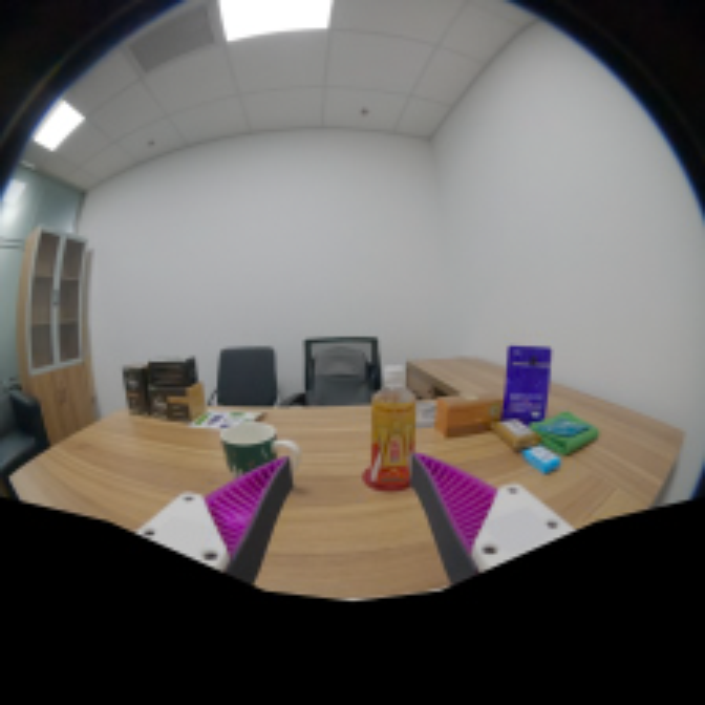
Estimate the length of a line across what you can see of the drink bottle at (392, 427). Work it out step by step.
Physical size ≈ 5.8 cm
Opposite edges: (372, 425), (413, 430)
Apparent size = √((413 - 372)² + (430 - 425)²) = 41 px
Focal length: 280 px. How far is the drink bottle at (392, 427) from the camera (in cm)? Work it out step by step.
Distance from the camera = focal length × physical size / apparent size = 280 × 5.8 / 41 = 39.6 cm
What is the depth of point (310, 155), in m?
1.665
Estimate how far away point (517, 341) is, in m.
1.199
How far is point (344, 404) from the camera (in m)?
1.308
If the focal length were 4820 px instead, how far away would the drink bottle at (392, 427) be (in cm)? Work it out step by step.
Distance from the camera = focal length × physical size / apparent size = 4820 × 5.8 / 41 = 681.9 cm
